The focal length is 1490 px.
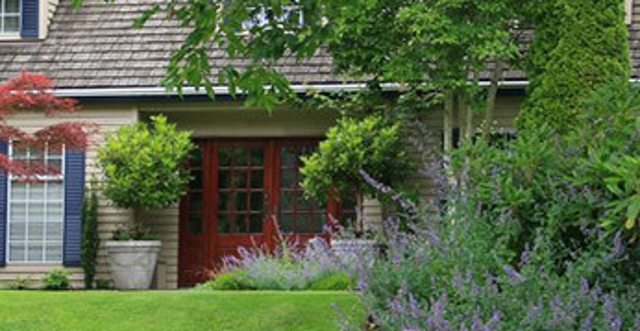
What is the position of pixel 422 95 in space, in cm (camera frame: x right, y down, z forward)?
(131, -90, 1902)

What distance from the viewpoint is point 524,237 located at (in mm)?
11941

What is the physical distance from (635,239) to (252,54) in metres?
3.72

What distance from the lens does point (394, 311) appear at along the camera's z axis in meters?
11.5

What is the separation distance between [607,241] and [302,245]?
354 inches

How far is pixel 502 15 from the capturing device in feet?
56.8

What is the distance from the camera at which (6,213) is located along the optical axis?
66.7 feet

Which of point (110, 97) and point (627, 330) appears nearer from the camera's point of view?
point (627, 330)

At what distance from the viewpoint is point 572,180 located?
11751 mm

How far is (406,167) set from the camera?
19030 mm

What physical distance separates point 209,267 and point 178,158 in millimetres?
2108

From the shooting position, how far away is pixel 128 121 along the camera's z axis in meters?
20.1

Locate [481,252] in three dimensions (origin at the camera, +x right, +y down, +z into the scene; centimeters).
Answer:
(125, 67, 1157)

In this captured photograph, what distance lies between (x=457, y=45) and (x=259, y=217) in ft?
15.7

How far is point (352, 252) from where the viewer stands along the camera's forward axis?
55.4 feet

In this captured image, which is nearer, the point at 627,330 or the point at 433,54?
the point at 627,330

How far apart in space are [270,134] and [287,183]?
2.40ft

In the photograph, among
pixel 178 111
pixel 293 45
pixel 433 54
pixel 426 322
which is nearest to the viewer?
pixel 293 45

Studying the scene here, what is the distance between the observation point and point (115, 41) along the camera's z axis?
804 inches

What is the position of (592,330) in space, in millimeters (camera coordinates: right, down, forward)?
(1963, 1184, 10789)

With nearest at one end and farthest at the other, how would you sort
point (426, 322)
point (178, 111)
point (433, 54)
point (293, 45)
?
point (293, 45) → point (426, 322) → point (433, 54) → point (178, 111)

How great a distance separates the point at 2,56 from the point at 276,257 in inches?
200

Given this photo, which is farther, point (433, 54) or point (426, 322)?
point (433, 54)
